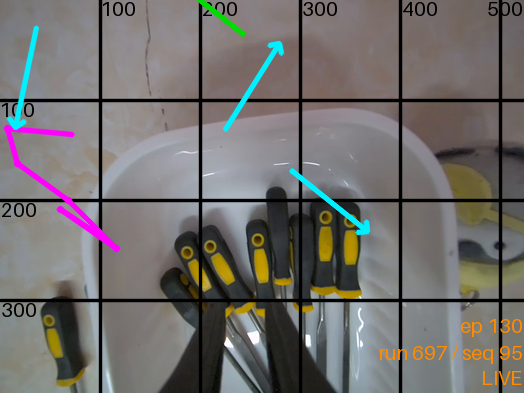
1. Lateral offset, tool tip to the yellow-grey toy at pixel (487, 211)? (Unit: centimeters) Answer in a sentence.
My estimate is 12.3 centimetres to the right.
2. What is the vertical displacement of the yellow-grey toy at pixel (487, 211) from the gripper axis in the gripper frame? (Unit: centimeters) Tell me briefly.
3.1 centimetres up relative to the gripper axis.
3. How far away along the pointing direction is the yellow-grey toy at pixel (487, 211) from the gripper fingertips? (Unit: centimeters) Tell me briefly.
3.4 centimetres more.
